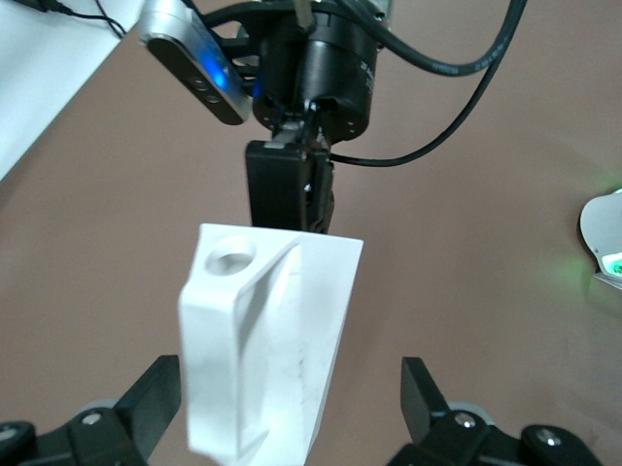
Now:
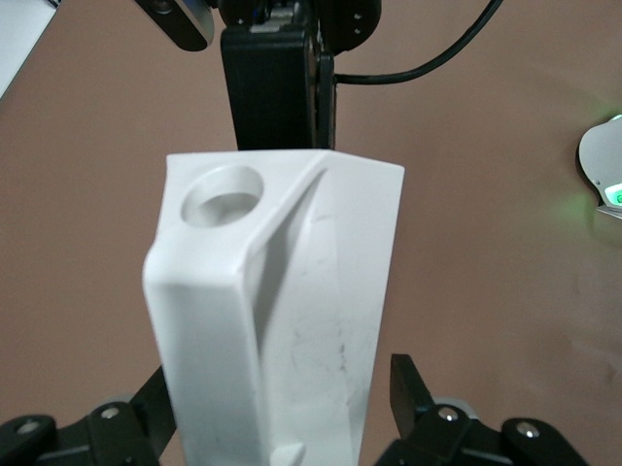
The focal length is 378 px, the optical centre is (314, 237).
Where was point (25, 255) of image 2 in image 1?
[58, 253]
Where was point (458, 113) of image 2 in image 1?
[468, 169]
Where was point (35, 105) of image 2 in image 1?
[88, 121]
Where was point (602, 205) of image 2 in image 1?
[598, 272]
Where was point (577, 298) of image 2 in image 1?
[566, 360]
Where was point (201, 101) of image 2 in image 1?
[233, 133]
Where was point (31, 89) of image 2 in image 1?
[87, 108]
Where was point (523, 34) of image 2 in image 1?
[537, 104]
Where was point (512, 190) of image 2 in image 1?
[512, 248]
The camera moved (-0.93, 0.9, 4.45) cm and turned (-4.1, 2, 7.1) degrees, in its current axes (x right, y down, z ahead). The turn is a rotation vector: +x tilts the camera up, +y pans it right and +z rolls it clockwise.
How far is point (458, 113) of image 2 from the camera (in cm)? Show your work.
In image 1: (468, 169)
Lens distortion: small
Without the rotation = (468, 169) rotated by (4.1, -2, -7.1) degrees = (444, 124)
Parallax in x = 444 - 458 = -14 px
Pixels from centre = 444 - 314 = 130 px
Depth = (focal length * move right - pixels from centre * move ahead) / parallax = (378 * (-0.93) - 130 * 4.45) / (-14) = (-351.54 - 578.5) / (-14) = -930.04 / (-14) = 66.4 cm
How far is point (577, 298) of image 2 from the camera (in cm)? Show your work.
In image 1: (566, 360)
Lens distortion: small
Without the rotation = (566, 360) rotated by (4.1, -2, -7.1) degrees = (554, 299)
Parallax in x = 554 - 577 = -23 px
Pixels from centre = 554 - 314 = 240 px
Depth = (focal length * move right - pixels from centre * move ahead) / parallax = (378 * (-0.93) - 240 * 4.45) / (-23) = (-351.54 - 1068) / (-23) = -1419.54 / (-23) = 61.7 cm
